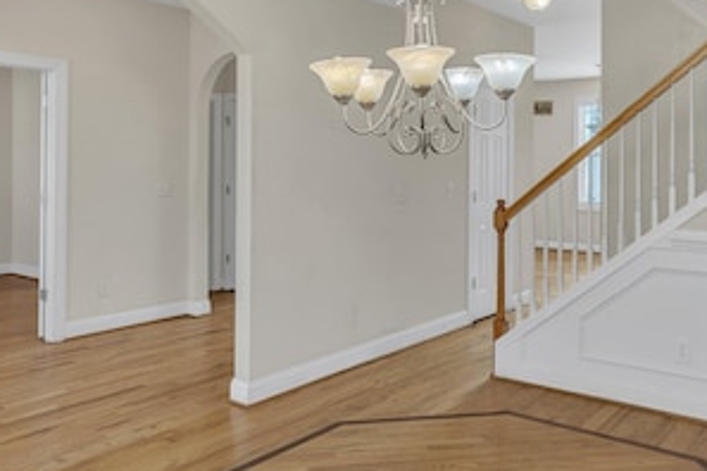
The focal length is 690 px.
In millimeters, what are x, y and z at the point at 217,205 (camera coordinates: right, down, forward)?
(-1399, -341, 7491)

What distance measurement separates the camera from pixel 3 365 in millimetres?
4843

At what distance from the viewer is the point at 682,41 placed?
4258 millimetres

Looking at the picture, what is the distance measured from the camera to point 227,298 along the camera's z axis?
6997 mm

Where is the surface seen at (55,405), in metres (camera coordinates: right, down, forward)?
(-1.59, 0.90, 4.05)

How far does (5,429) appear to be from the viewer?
3729 millimetres

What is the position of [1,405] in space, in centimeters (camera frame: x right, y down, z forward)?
(-188, 90, 407)

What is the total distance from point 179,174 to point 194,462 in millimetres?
3281

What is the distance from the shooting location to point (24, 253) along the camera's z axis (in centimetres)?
838

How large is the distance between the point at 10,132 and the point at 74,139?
11.8 ft

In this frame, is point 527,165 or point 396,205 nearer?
point 396,205

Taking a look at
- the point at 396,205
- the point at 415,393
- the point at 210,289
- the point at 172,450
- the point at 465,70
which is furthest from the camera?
the point at 210,289

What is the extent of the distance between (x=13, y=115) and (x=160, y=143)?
334 cm

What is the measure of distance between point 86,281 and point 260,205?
2.24m

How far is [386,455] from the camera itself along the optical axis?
3.28m

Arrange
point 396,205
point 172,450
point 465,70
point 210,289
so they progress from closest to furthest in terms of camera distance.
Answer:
point 465,70 < point 172,450 < point 396,205 < point 210,289

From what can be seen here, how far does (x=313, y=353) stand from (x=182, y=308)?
87.2 inches

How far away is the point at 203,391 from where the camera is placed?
4223 millimetres

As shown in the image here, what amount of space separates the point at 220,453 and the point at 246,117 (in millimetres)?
1705

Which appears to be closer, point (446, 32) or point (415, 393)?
point (415, 393)

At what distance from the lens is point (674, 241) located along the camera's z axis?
3502 millimetres

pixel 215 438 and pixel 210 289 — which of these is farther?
pixel 210 289

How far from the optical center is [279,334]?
410cm
